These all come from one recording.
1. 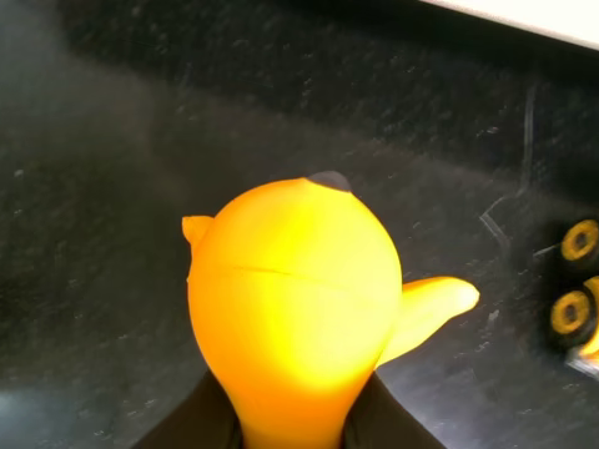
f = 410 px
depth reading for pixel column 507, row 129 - 27 cm
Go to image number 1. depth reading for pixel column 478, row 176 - 26 cm
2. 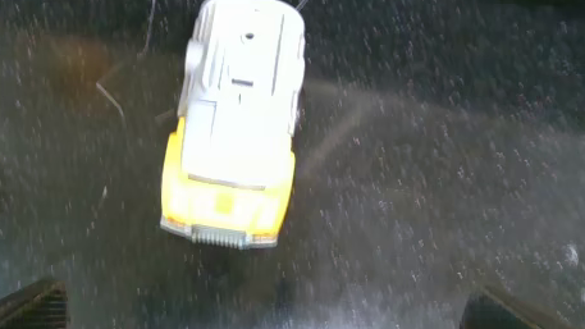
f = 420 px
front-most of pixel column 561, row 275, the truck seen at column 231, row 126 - The truck seen at column 231, row 126
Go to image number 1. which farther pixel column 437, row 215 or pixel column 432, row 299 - Pixel column 437, row 215
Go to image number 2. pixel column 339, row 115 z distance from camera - 24 cm
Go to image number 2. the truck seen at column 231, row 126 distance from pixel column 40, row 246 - 12 cm
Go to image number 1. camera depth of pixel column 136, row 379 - 22 cm
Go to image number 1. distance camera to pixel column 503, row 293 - 25 cm
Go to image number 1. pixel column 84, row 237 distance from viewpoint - 24 cm
